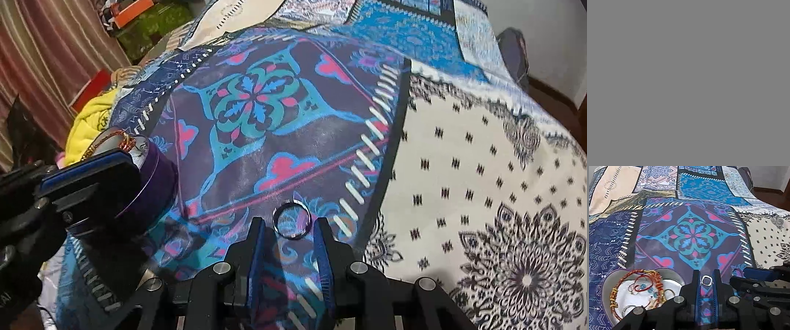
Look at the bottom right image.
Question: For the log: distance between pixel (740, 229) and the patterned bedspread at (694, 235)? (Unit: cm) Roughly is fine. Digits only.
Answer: 9

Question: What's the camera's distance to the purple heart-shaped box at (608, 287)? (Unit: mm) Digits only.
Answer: 128

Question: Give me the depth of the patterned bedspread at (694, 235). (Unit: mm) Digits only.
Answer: 218

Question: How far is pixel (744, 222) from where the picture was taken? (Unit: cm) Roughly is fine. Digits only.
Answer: 25

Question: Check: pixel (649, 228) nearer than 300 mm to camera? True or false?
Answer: True

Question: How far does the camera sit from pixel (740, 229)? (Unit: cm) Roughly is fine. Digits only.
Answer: 23

